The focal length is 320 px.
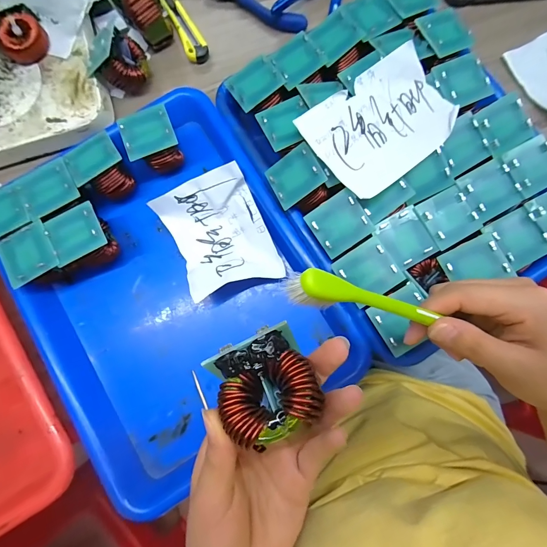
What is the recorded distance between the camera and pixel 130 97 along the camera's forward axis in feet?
1.215

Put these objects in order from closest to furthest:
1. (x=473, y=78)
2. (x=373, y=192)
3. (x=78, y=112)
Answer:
(x=373, y=192) < (x=473, y=78) < (x=78, y=112)

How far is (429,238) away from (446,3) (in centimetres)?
31.2

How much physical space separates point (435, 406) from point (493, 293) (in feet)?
0.725

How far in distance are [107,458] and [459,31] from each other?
51.3cm

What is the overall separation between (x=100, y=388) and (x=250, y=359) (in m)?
0.233

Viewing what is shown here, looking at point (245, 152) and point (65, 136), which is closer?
point (245, 152)

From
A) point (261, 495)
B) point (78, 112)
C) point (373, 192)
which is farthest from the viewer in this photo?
point (78, 112)

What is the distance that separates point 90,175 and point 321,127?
21.3 cm

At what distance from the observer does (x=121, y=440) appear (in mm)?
303

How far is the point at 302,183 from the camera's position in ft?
0.903

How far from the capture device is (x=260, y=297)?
31.6cm

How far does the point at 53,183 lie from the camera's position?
0.306 metres

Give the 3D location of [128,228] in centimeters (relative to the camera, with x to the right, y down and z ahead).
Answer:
(-14.8, -4.7, 34.4)

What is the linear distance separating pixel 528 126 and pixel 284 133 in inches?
8.90

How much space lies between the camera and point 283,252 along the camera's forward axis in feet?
0.976

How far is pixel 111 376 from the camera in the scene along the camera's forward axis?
328 millimetres

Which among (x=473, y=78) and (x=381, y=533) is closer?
(x=381, y=533)

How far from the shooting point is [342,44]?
0.291m

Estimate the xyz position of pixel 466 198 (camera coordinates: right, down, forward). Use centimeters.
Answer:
(17.1, -6.6, 26.1)

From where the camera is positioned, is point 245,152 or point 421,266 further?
point 245,152

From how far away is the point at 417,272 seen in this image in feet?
0.878

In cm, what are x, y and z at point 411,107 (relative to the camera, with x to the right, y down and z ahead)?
(12.7, -15.2, 27.5)
